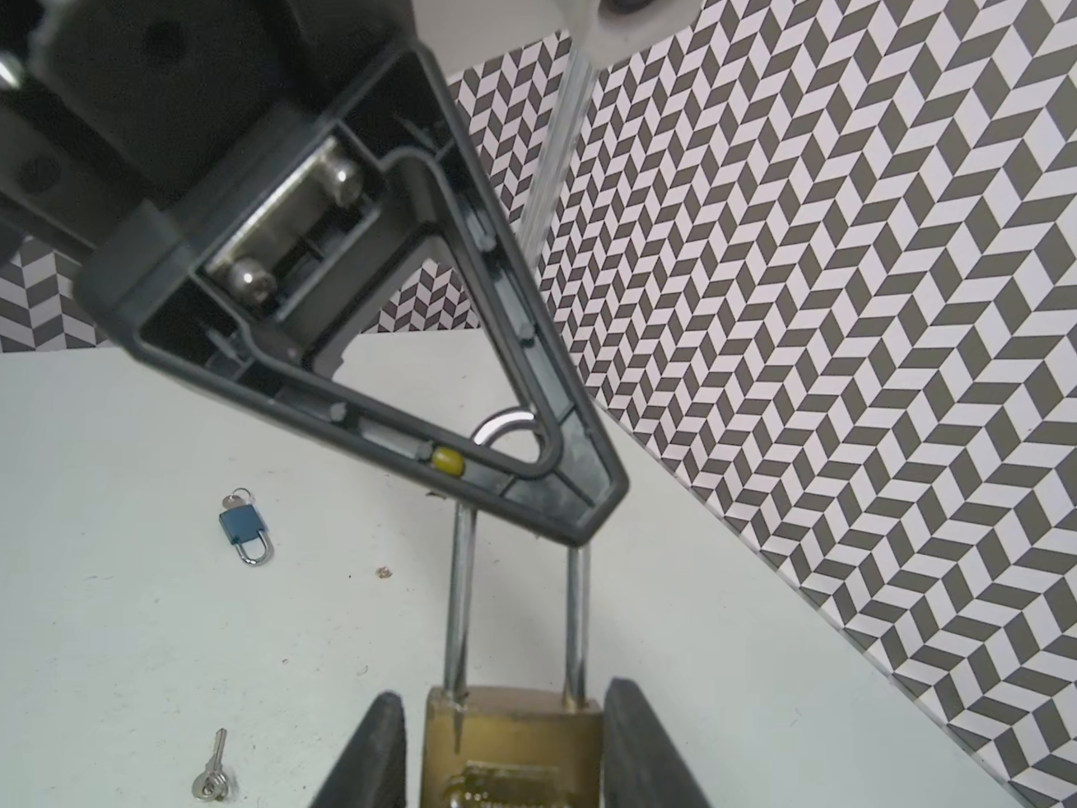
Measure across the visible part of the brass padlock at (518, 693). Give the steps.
True span ~ 2.5 cm
Endpoints: (431, 690), (585, 696)
Span in the image = sqrt((585 - 431)**2 + (696 - 690)**2) = 154 px
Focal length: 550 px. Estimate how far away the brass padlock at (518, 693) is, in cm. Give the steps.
Distance from the camera = focal length * true span / span in the image = 550 * 2.5 / 154 = 8.9 cm
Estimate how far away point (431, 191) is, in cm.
9.5
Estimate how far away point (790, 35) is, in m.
0.530
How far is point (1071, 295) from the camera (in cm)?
40.2
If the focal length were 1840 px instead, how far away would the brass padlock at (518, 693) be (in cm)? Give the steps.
Distance from the camera = focal length * true span / span in the image = 1840 * 2.5 / 154 = 29.9 cm
